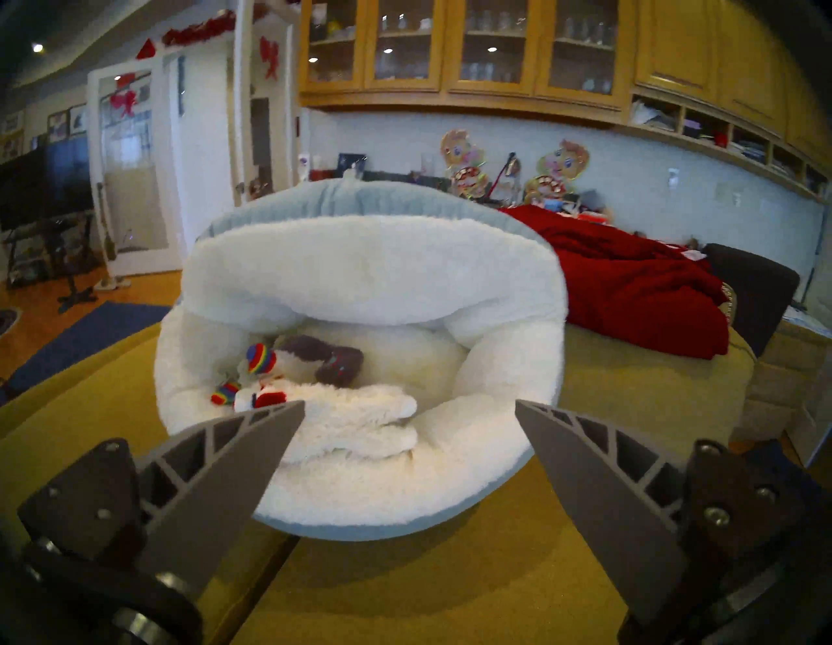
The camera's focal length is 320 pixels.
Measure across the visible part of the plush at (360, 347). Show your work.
True size ≈ 35.1 cm
Edge pixels: (340, 539), (379, 182)
Apparent size = sqrt((379 - 340)^2 + (539 - 182)^2) = 359 px
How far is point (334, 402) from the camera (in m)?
0.295
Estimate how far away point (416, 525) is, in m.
0.278
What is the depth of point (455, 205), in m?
0.323
